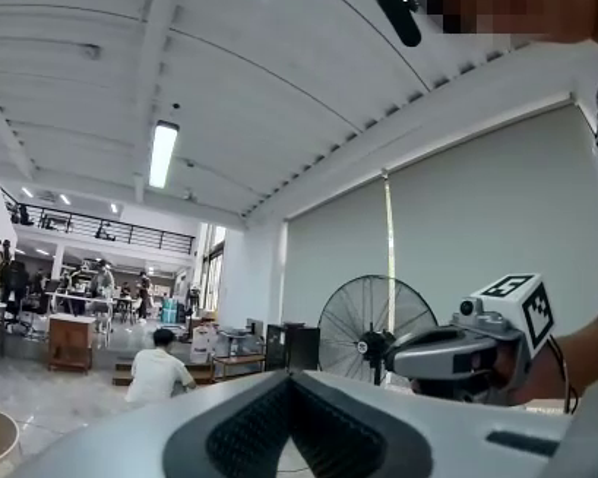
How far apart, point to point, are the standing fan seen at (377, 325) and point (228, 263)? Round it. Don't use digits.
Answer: fourteen feet
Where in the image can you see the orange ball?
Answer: no orange ball in this image
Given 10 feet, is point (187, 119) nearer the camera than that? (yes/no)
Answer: yes
